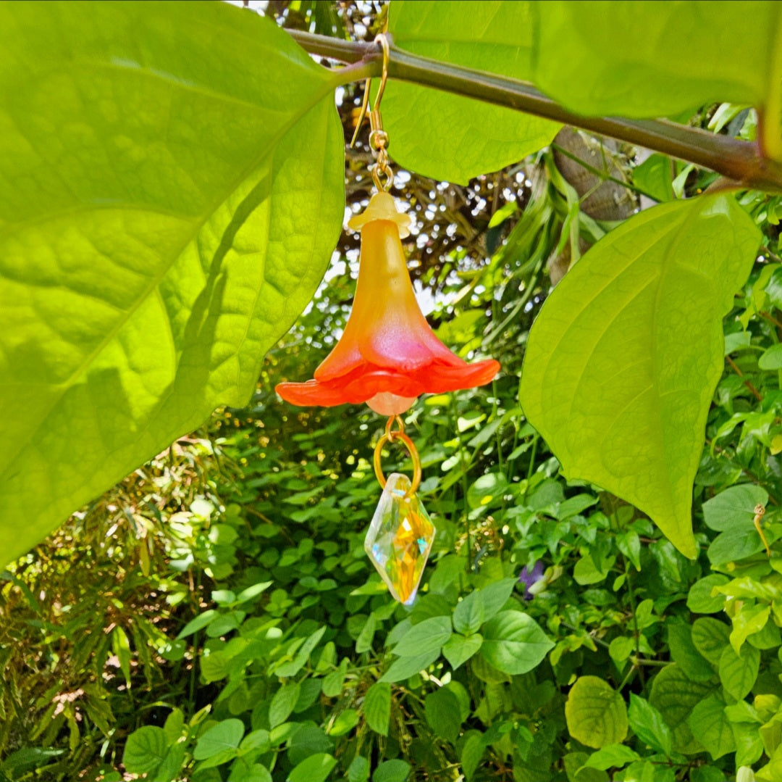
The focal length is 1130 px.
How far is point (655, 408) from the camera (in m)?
0.187
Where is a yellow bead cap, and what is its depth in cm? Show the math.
Location: (381, 213)
Edge pixels: (350, 217), (409, 217)
Size in the image = 409 - 350 = 59 px
Physical size ≈ 1.1 cm
Depth = focal length · physical size / size in the image = 1130 · 1.1 / 59 = 21.1 cm
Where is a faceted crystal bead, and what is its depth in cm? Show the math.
Location: (400, 538)
Edge pixels: (397, 472), (406, 604)
Size in the image = √((406 - 397)² + (604 - 472)²) = 132 px
Physical size ≈ 2.4 cm
Depth = focal length · physical size / size in the image = 1130 · 2.4 / 132 = 20.5 cm
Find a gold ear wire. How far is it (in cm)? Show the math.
Location: (380, 90)
Edge pixels: (351, 148), (387, 37)
Size in the image = √((387 - 351)² + (148 - 37)²) = 117 px
Physical size ≈ 1.7 cm
Depth = focal length · physical size / size in the image = 1130 · 1.7 / 117 = 16.4 cm
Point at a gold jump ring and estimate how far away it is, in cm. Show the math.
Location: (407, 443)
Edge pixels: (389, 418), (408, 496)
Size in the image = √((408 - 389)² + (496 - 418)²) = 80 px
Physical size ≈ 1.5 cm
Depth = focal length · physical size / size in the image = 1130 · 1.5 / 80 = 21.2 cm
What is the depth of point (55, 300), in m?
0.142
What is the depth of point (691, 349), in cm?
18.1
